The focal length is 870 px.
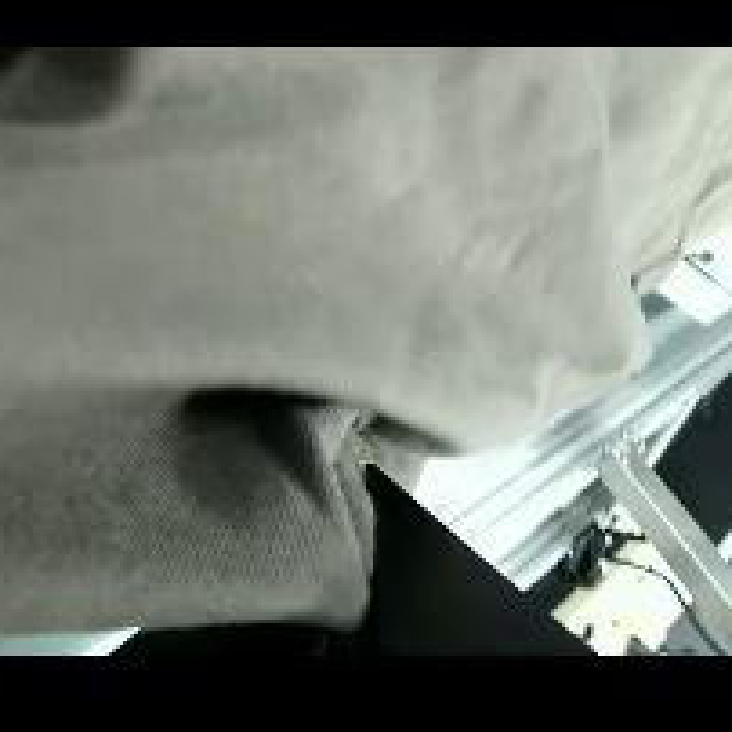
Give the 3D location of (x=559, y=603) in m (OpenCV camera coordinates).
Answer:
(0.159, 0.195, 0.717)

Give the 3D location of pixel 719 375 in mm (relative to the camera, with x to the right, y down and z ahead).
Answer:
(241, 6, 598)

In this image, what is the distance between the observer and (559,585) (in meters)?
0.687

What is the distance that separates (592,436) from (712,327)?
0.566ft

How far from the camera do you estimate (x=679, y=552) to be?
1.474ft

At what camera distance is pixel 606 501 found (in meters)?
0.633

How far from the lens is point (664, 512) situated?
464 mm

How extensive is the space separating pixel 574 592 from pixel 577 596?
0.034ft

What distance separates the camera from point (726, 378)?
61.6 centimetres

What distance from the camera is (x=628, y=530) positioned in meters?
0.686

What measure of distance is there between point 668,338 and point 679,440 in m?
0.113

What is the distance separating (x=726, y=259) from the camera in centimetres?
53.5

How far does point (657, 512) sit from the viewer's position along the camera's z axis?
18.15 inches

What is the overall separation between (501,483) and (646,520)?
84 mm

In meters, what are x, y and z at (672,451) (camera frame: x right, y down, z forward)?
(0.220, 0.061, 0.628)

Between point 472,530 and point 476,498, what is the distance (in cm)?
1.6

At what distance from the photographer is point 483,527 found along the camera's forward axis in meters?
0.437
